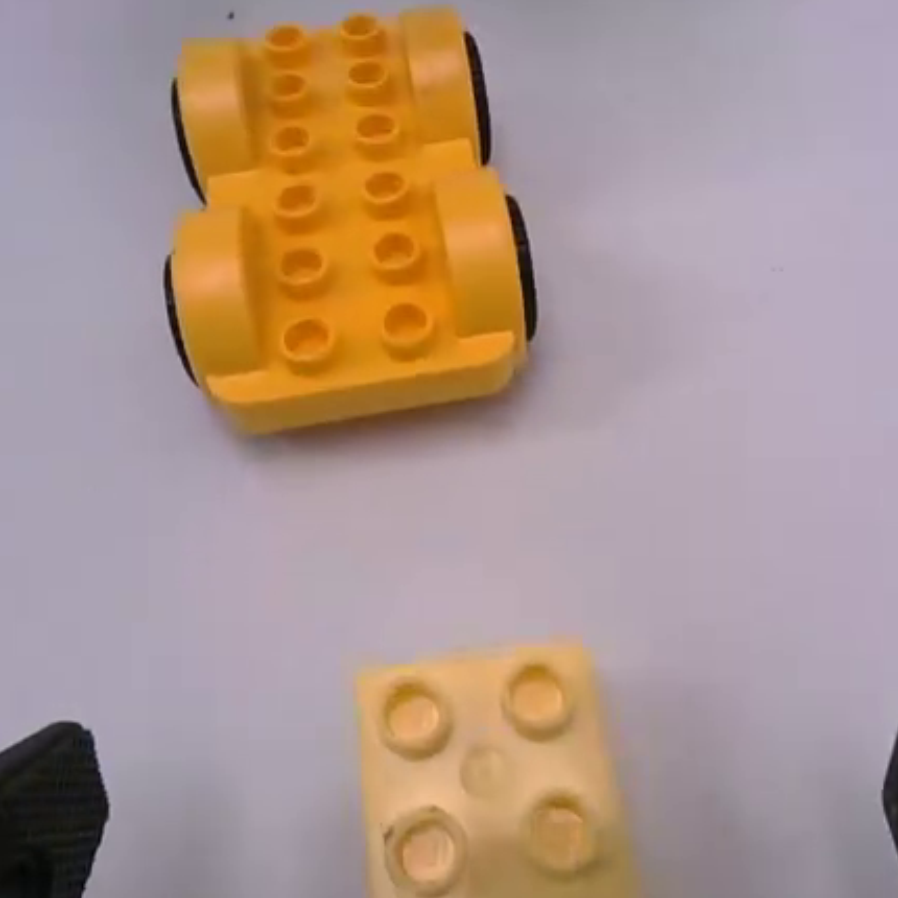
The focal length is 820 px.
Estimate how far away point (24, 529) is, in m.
0.14
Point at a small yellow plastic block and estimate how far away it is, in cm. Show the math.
Pixel: (498, 840)
Edge pixels: (366, 815), (618, 799)
Size in the image = √((618 - 366)² + (815 - 799)²) = 253 px
Physical size ≈ 3.0 cm
Depth = focal length · physical size / size in the image = 820 · 3.0 / 253 = 9.7 cm
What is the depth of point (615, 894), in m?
0.09
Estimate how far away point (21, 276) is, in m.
0.17
